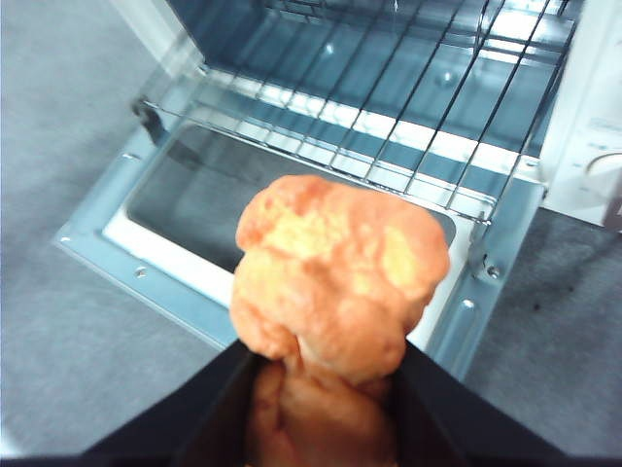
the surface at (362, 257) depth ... 96 mm
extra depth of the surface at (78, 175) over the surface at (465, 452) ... 339 mm
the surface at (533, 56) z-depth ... 299 mm
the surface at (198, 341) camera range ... 307 mm
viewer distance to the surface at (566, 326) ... 250 mm
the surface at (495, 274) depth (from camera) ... 263 mm
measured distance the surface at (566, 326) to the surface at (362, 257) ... 208 mm
